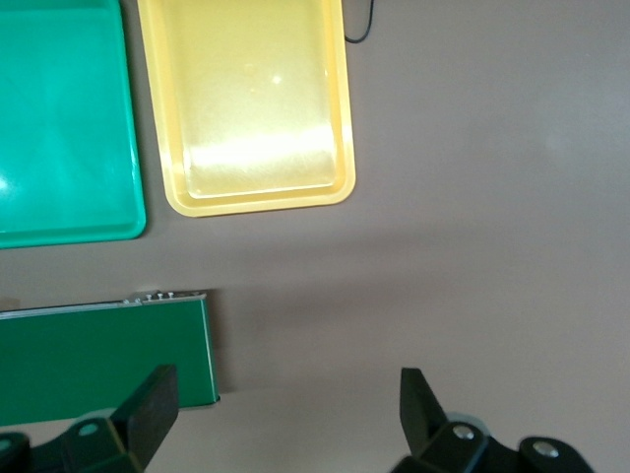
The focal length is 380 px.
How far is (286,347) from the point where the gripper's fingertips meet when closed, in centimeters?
44.0

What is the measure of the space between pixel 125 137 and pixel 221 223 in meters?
0.180

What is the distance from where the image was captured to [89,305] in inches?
21.75

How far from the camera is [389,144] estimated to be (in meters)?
0.557

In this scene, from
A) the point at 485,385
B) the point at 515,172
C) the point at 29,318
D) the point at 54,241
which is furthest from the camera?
the point at 485,385

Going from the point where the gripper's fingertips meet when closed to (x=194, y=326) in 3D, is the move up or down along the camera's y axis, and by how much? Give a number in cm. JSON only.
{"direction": "down", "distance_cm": 6.0}

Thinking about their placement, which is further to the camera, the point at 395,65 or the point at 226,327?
the point at 226,327

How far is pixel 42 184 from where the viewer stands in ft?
1.770

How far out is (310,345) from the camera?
59.0cm

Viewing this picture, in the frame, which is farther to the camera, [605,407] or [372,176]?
[605,407]

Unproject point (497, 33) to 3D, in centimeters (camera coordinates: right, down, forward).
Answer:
(26.0, -29.6, 54.5)

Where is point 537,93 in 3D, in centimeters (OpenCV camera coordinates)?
(32.6, -21.5, 55.9)

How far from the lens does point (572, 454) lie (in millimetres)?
94

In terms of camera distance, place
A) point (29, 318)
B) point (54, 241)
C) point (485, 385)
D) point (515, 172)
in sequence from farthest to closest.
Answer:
point (485, 385), point (515, 172), point (54, 241), point (29, 318)

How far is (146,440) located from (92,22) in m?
0.590

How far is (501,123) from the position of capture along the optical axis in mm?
562

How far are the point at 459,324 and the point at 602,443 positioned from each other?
33.5 centimetres

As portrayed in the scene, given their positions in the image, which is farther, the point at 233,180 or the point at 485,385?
the point at 485,385

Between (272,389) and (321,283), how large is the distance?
0.614 ft

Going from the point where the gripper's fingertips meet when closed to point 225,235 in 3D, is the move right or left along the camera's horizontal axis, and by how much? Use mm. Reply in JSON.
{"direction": "left", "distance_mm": 124}

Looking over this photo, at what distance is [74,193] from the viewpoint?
0.543 metres

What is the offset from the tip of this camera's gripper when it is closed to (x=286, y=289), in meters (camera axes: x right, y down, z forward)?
(-0.036, 0.017, 0.413)

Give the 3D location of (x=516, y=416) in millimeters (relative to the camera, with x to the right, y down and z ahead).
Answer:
(328, 294, 623)

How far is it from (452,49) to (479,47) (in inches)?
1.61

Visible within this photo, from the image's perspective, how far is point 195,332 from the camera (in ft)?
1.687

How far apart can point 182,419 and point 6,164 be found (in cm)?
45.5

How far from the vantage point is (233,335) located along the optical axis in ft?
1.910
